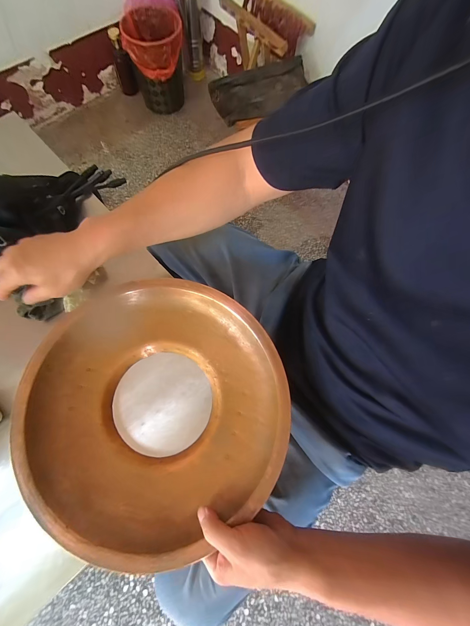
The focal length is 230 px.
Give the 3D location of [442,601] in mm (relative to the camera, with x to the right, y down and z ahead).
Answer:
(198, 278, 215)

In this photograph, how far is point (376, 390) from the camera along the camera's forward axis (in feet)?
0.897

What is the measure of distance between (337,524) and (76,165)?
5.539 feet

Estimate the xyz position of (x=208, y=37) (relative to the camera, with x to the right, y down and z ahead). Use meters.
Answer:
(-0.132, -1.268, 1.202)

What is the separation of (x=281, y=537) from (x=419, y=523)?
77.2 cm

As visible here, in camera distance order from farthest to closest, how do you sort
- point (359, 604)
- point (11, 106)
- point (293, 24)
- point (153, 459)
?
point (11, 106) > point (293, 24) > point (153, 459) > point (359, 604)

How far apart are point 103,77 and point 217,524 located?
1.736 metres

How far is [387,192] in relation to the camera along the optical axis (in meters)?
0.212

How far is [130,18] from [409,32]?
4.564 feet

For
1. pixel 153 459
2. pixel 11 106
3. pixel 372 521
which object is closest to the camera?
pixel 153 459

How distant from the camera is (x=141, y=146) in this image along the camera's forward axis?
1.131 meters

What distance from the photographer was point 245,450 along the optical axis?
297mm

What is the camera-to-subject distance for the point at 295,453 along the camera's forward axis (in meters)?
0.373

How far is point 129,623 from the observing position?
21.39 inches

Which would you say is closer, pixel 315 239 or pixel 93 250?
pixel 93 250

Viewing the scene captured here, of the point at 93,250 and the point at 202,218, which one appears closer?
the point at 93,250

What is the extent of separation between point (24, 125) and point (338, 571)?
35.43 inches

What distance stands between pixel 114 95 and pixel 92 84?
3.90 inches

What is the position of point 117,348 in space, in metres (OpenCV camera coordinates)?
(-0.180, 0.057, 0.343)

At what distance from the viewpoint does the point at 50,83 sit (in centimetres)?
106.2

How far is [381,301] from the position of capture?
26.1cm

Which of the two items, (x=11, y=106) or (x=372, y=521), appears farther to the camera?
(x=11, y=106)

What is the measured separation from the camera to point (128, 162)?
42.89 inches
